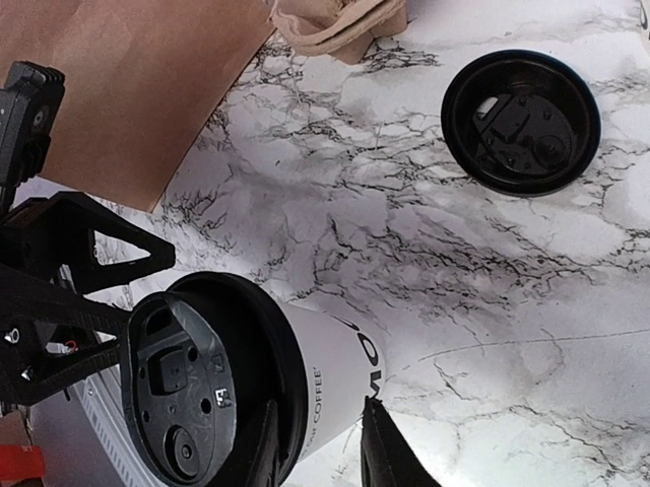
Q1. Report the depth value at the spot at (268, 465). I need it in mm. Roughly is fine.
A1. About 73 millimetres.

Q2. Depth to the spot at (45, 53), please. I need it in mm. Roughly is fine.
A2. About 200 millimetres.

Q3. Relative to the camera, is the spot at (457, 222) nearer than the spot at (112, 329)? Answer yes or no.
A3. No.

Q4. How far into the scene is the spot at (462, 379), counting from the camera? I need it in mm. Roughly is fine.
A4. About 164 millimetres.

